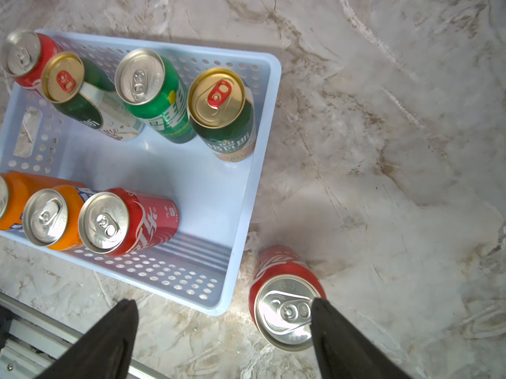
[INFO] TCP proximity winner the lower-row red can at (128,221) vs the orange can at (1,192): The lower-row red can
[INFO] the bright green can at (151,88) side relative to gripper (left/right): Left
[INFO] gripper line to the bright green can at (151,88), vertical (wrist cam): 8 cm up
[INFO] the bright green can at (151,88) forward offset from fingertips along the gripper's pointing direction: 16 cm
